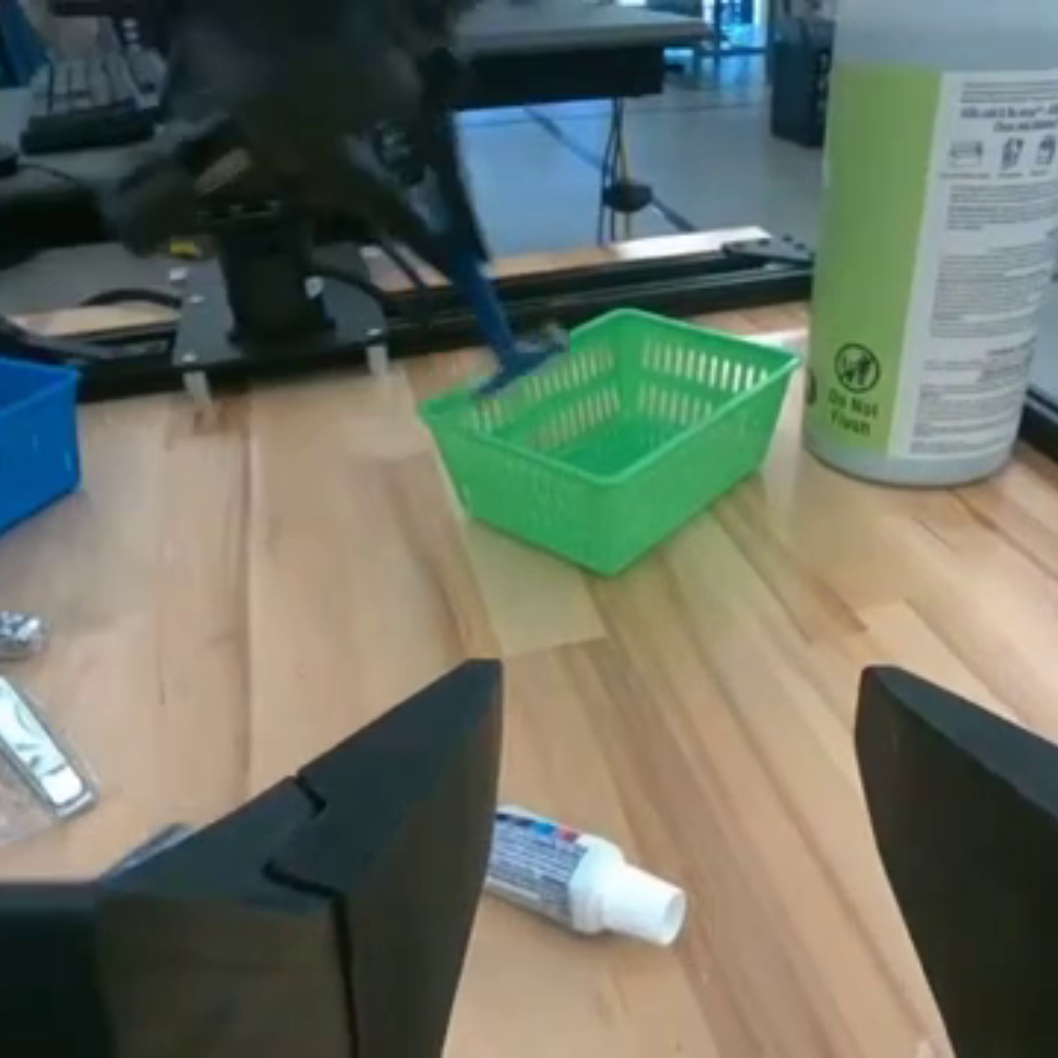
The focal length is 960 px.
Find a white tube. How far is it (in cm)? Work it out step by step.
Position in the image: (592, 880)
Opposite edges: (569, 927), (601, 835)
Size in pixels = √((601 − 569)² + (927 − 835)²) = 97 px
True size ≈ 2.5 cm
Depth = focal length × true size / size in pixels = 960 × 2.5 / 97 = 24.7 cm
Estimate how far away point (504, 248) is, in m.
3.18
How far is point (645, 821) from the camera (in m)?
0.29
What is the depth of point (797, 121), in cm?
460.2
